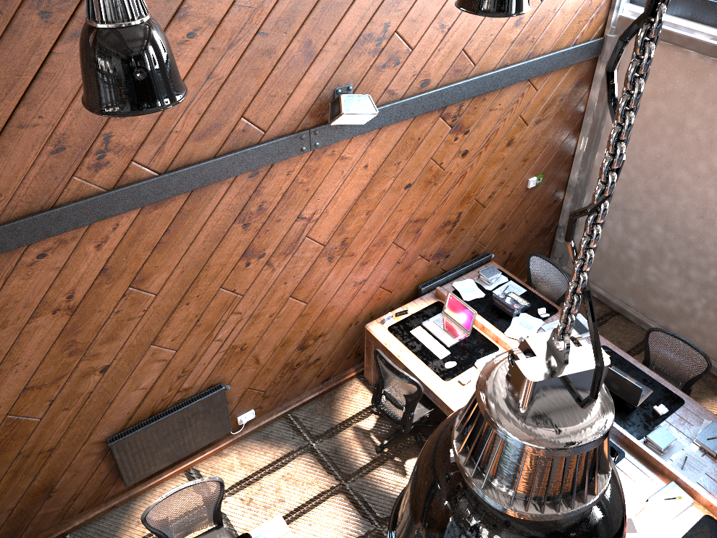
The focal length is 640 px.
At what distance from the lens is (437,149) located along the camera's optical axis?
5670 millimetres

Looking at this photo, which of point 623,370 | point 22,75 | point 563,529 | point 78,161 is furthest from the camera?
point 623,370

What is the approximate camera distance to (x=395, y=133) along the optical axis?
5247 mm

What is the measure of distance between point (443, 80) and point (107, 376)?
138 inches

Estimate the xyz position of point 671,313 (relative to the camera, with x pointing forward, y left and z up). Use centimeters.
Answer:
(691, -336, -48)

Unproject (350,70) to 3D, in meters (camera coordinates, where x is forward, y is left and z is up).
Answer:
(4.65, 0.05, 1.43)

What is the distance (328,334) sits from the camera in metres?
6.09

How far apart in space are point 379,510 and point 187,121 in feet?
11.6

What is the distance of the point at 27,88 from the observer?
3.44 meters

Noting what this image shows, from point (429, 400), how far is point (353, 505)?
3.71ft

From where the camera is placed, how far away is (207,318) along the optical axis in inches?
199

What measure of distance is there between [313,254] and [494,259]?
261cm

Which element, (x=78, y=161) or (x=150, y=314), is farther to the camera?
(x=150, y=314)

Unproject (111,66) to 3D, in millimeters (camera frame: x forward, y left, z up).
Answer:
(2542, 975, 802)

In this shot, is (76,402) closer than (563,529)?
No

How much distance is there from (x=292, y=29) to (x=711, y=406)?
211 inches

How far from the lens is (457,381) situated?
561 centimetres

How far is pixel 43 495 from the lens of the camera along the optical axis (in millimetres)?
4979

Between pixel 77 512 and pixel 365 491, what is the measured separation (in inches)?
94.4

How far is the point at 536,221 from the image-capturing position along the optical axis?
24.0 feet

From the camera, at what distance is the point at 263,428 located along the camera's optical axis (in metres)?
6.12

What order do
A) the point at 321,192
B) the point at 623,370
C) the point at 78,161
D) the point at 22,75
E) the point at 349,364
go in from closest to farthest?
the point at 22,75, the point at 78,161, the point at 321,192, the point at 623,370, the point at 349,364
